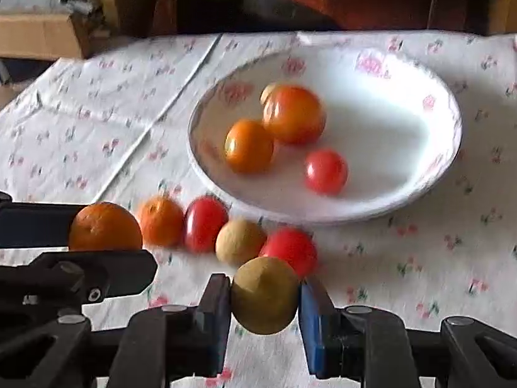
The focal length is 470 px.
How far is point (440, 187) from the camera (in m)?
0.29
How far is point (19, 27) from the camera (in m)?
0.48
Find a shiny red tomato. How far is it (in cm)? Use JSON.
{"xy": [325, 168], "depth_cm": 27.9}
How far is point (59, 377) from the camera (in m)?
0.07
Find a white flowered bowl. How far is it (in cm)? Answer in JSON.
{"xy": [392, 113], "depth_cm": 33.2}
